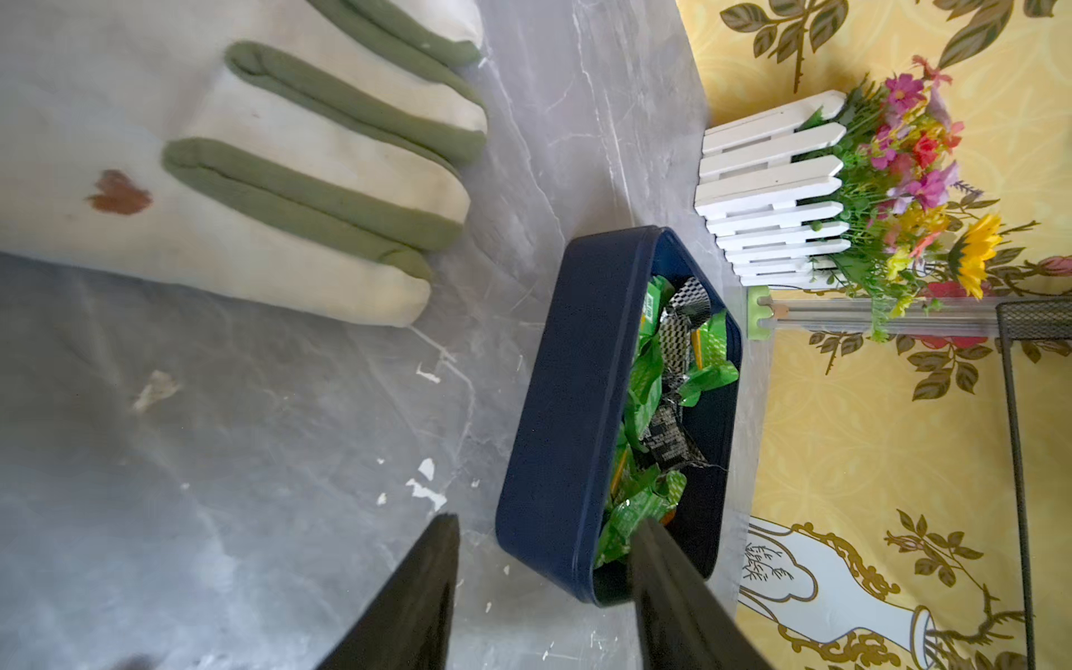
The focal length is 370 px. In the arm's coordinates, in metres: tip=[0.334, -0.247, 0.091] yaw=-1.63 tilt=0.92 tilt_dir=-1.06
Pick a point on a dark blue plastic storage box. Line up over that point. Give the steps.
Dark blue plastic storage box: at (573, 358)
Going straight down, the gripper lands at: (382, 453)
Gap right in the picture ~ 0.093 m
Gap up in the picture ~ 0.031 m
Picture right, in the arm's axes = (cos(yaw), sin(yaw)) = (cos(-1.63), sin(-1.63)) = (-0.059, -0.998)
Picture up, in the arm's axes = (-sin(yaw), cos(yaw)) = (0.998, -0.059)
Move = gap right * picture right + gap up * picture up = 0.093 * (-0.059, -0.998) + 0.031 * (0.998, -0.059) = (0.025, -0.095) m
Goal = tip + move = (0.334, -0.247) + (0.025, -0.095) = (0.359, -0.342) m
Length of the move = sqrt(0.025**2 + (-0.095)**2) = 0.098 m
Lined up to begin with (within 0.02 m)? 0.098 >= 0.02, so no
